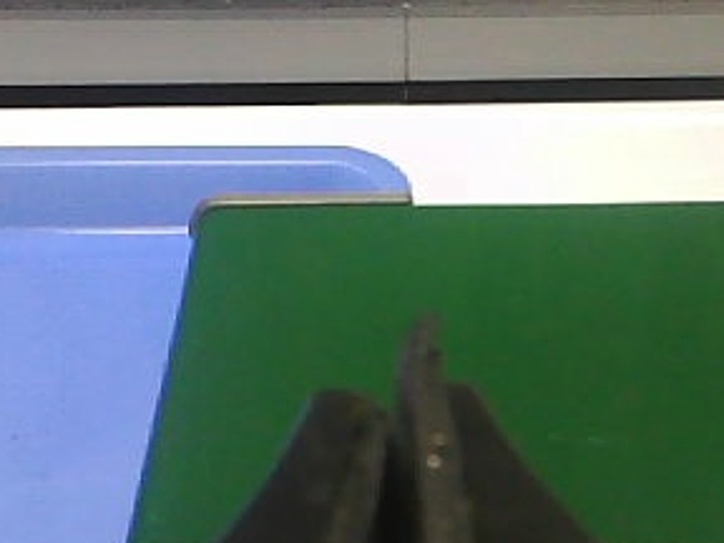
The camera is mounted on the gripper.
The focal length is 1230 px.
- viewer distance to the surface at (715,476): 34.6 cm
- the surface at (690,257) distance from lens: 41.6 cm
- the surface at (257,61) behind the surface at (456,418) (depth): 50.8 cm
